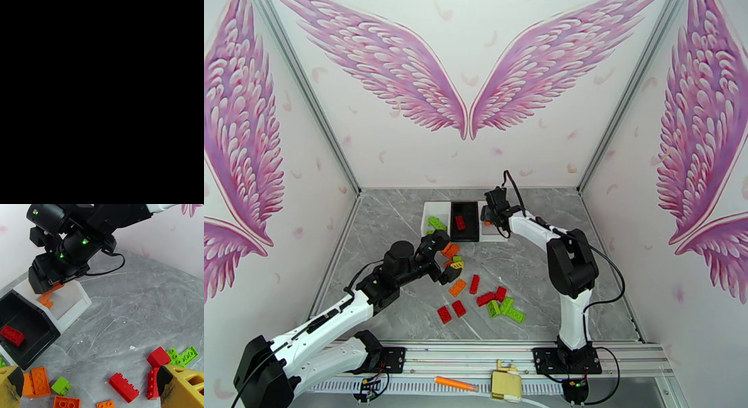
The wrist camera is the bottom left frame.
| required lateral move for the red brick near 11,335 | Left. |
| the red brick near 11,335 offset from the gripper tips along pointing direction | 20.6 centimeters. |
